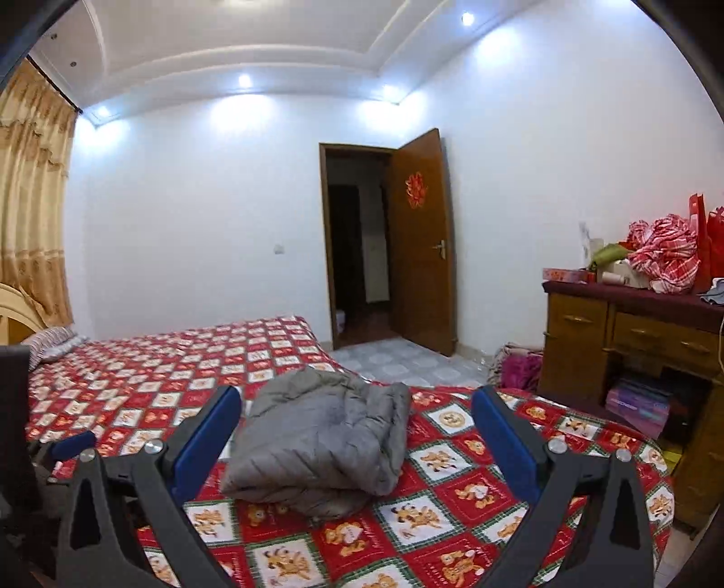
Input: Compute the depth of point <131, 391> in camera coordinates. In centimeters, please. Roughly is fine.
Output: around 64 centimeters
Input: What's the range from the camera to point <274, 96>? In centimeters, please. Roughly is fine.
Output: around 208 centimeters
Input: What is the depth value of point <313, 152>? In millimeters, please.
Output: around 2333 millimeters
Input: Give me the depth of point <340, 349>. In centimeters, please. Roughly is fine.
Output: around 272 centimeters
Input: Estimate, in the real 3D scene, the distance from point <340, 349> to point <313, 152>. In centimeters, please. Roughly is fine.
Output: around 197 centimeters
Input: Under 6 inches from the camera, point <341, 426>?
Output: no
